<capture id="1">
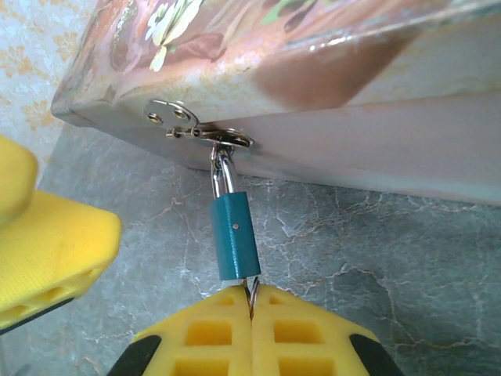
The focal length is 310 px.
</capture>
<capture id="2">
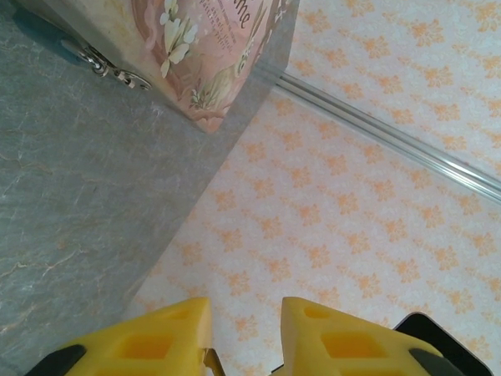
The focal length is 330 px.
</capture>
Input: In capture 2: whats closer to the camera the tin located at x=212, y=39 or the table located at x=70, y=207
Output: the tin
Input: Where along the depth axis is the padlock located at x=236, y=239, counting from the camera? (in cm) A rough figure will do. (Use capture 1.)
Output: roughly 9 cm
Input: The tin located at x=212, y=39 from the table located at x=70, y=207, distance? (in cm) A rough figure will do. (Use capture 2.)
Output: roughly 21 cm
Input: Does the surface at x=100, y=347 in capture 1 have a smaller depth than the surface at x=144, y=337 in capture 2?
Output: no
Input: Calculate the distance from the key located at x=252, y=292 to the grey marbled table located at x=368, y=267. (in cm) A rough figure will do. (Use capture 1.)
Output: roughly 5 cm
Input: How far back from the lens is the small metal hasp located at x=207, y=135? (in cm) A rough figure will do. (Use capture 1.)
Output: roughly 9 cm
